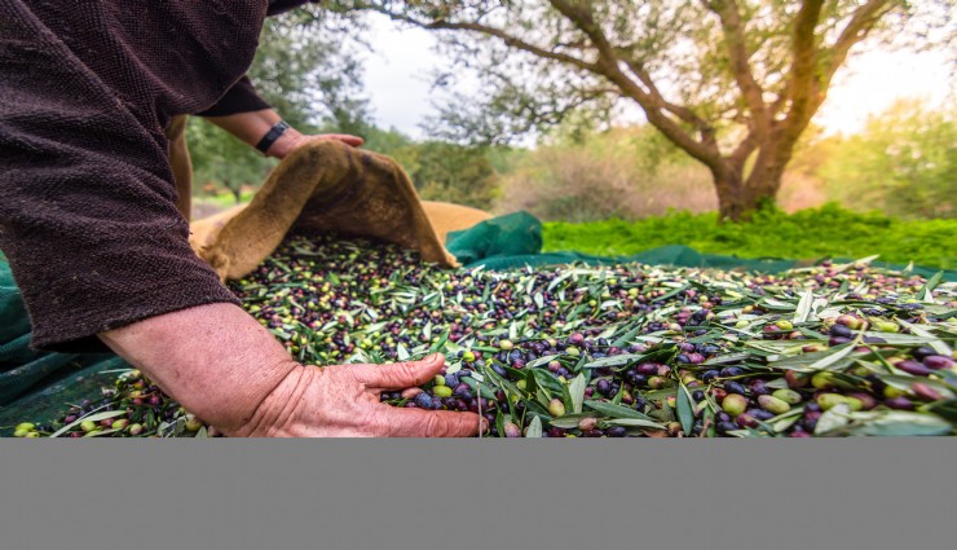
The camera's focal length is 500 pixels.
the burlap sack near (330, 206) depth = 1.071 meters
